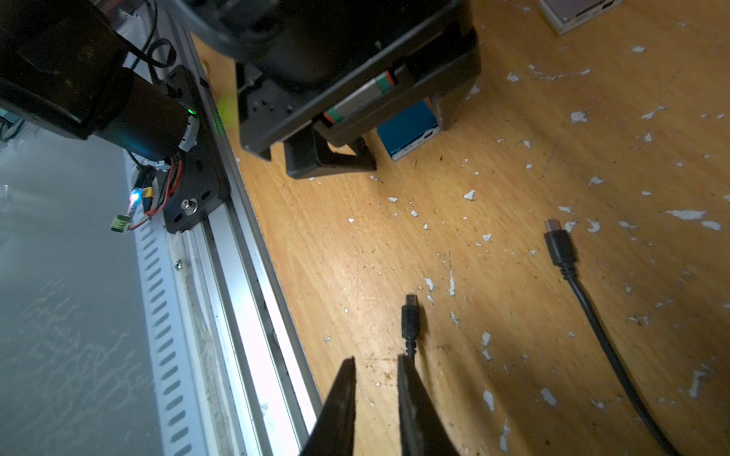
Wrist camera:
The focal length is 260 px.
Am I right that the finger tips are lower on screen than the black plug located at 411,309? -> Yes.
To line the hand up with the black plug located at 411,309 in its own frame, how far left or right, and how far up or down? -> Move the gripper 2.5 cm to the right and 2.6 cm down.
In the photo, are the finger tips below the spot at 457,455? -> No.
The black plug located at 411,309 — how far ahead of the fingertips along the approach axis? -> Still 5.8 cm.
